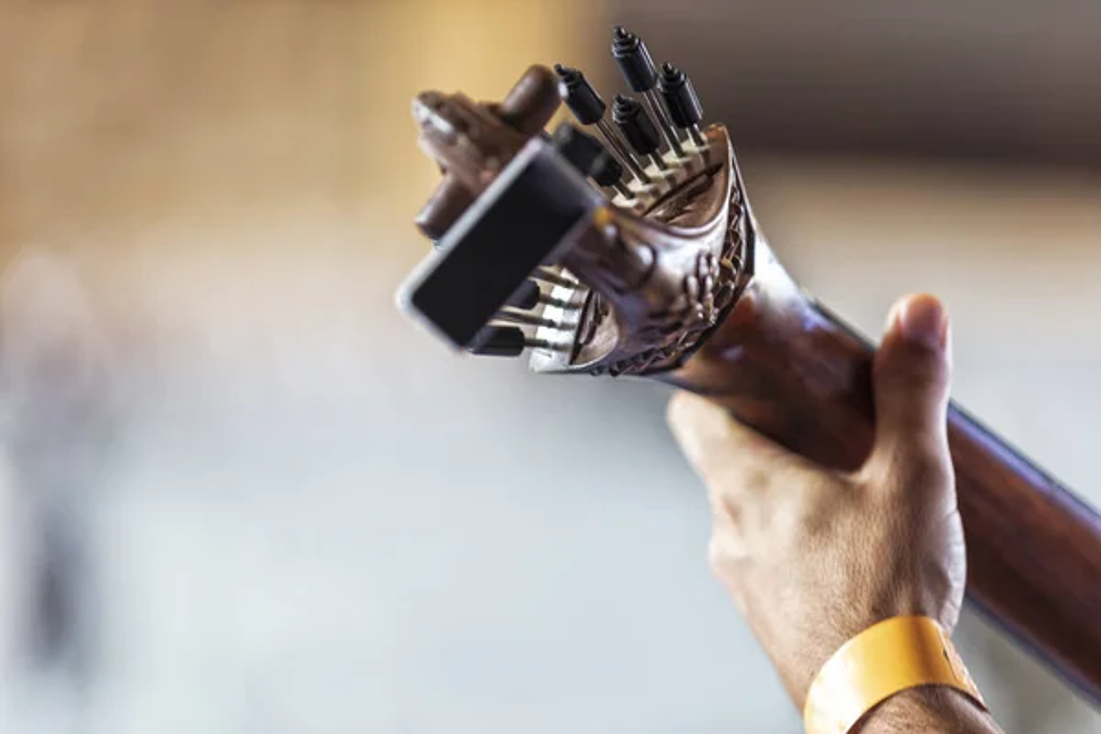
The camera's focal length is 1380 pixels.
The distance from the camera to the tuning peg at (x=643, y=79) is 49.0 cm.
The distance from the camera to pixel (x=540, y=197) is 37.3 cm.
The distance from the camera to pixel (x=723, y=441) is 59.4 cm.
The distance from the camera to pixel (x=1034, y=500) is 58.7 cm.
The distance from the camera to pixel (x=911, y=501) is 53.8 cm.
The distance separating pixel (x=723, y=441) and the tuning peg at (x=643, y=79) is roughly 17.5 cm.
